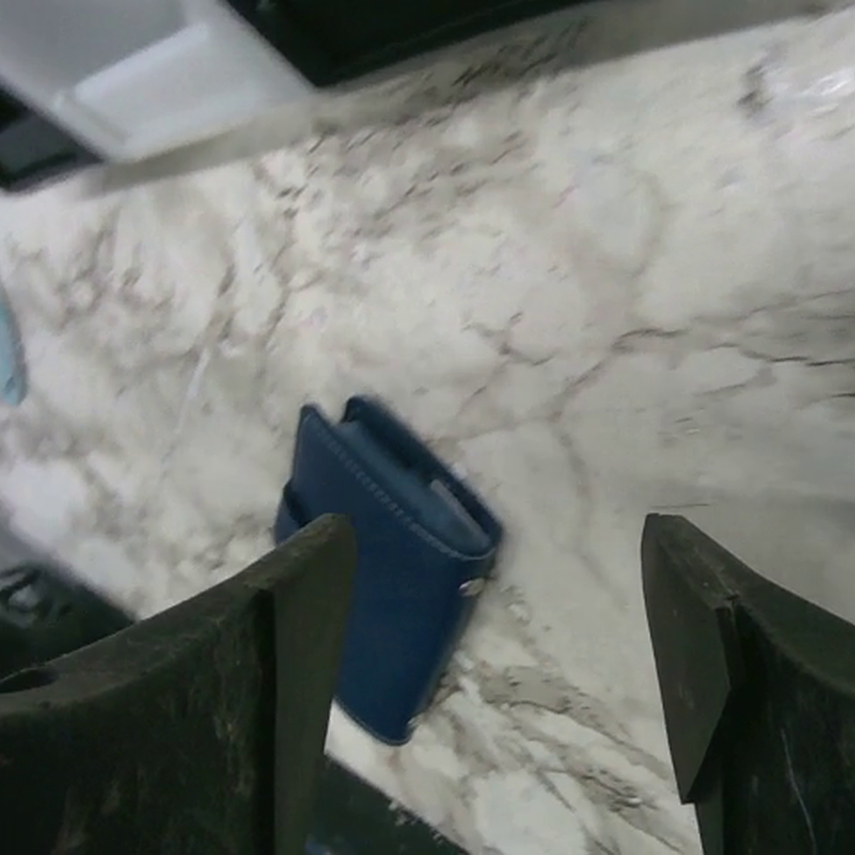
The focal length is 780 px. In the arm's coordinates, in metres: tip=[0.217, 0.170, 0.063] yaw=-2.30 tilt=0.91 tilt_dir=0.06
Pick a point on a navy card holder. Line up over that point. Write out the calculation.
Navy card holder: pixel (369, 476)
Where the gripper would land: (652, 462)
Offset right in the image ≈ -0.086 m
Offset up in the image ≈ -0.018 m
Image right, in the arm's axes = (cos(yaw), sin(yaw)) = (cos(-2.30), sin(-2.30)) = (-0.666, -0.746)
Image up, in the arm's axes = (-sin(yaw), cos(yaw)) = (0.746, -0.666)
Move = offset right × image right + offset up × image up = -0.086 × (-0.666, -0.746) + (-0.018) × (0.746, -0.666) = (0.044, 0.076) m
New position = tip + move = (0.217, 0.170) + (0.044, 0.076) = (0.261, 0.246) m
Length of the move = √(0.044² + 0.076²) = 0.088 m
Lined up before the move (within 0.02 m)? 0.088 ≥ 0.02, so no
